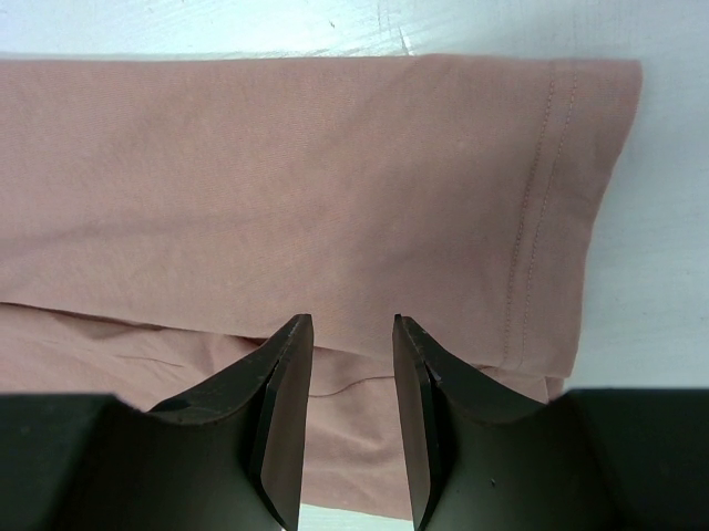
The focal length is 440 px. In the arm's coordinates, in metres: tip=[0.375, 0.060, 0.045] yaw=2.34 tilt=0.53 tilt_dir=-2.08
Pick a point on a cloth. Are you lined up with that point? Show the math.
Cloth: at (191, 205)
Spot straight below the gripper: (366, 283)
Error right in the picture ≈ -0.077 m
Error up in the picture ≈ 0.031 m
Picture right, in the arm's axes = (cos(yaw), sin(yaw)) = (cos(2.34), sin(2.34)) = (-0.696, 0.718)
Picture up, in the arm's axes = (-sin(yaw), cos(yaw)) = (-0.718, -0.696)
Move = error right × picture right + error up × picture up = -0.077 × (-0.696, 0.718) + 0.031 × (-0.718, -0.696) = (0.031, -0.077) m
Goal = tip + move = (0.375, 0.060) + (0.031, -0.077) = (0.406, -0.017) m
Distance to move = √(0.031² + (-0.077)²) = 0.083 m
Lined up (within 0.02 m)? 0.083 ≥ 0.02, so no
